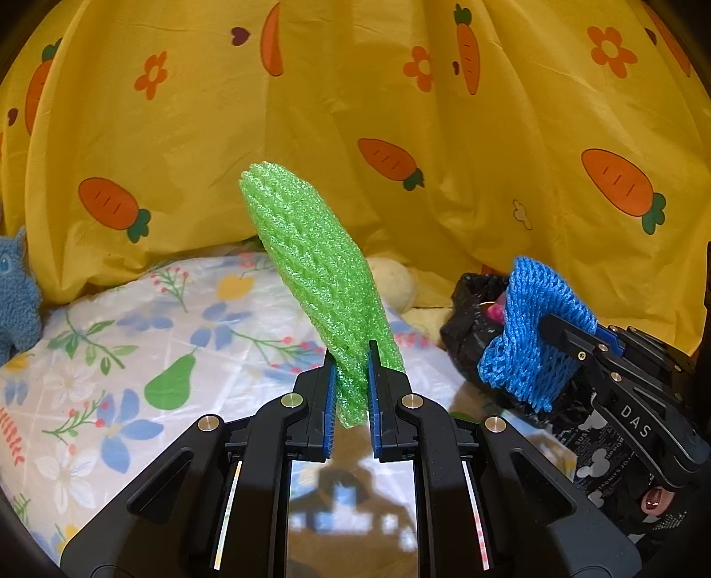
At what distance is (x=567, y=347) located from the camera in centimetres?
11.4

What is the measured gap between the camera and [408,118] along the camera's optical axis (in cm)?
42.3

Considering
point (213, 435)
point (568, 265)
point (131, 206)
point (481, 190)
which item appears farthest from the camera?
point (481, 190)

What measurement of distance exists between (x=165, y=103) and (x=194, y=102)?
5.8 cm

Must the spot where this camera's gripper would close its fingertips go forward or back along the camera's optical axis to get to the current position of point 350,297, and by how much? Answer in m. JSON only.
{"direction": "back", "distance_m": 0.021}

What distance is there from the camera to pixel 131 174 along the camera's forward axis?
312 millimetres

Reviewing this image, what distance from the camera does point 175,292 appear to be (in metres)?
0.37

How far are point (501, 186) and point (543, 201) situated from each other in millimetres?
103

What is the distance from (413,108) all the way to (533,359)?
1.440 ft

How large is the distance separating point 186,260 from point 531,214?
2.039 feet

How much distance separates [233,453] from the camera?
62 millimetres

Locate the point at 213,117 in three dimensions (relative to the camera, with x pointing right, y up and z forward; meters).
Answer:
(-0.193, 0.230, 0.289)

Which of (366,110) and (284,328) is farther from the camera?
(366,110)

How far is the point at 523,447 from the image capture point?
50mm

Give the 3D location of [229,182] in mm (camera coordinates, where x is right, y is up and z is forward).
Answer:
(-182, 150, 357)

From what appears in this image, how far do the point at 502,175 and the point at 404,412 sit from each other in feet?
1.62

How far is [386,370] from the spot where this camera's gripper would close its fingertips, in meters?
0.04

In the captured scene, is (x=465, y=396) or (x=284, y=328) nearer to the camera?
(x=465, y=396)

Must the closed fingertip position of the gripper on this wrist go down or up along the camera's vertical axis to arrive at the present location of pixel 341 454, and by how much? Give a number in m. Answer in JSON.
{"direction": "down", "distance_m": 0.116}

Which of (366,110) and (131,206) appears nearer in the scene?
(131,206)

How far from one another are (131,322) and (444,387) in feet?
1.43

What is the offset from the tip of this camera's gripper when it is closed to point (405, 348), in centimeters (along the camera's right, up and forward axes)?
(7.0, -4.9, 20.5)

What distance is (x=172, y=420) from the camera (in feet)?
0.65

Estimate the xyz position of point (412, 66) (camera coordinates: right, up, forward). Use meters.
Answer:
(0.101, 0.360, 0.336)

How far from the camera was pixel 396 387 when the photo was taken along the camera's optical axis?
86 millimetres

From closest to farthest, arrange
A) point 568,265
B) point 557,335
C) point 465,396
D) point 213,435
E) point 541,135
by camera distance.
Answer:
1. point 213,435
2. point 557,335
3. point 465,396
4. point 541,135
5. point 568,265

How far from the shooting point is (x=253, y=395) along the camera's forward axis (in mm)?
249
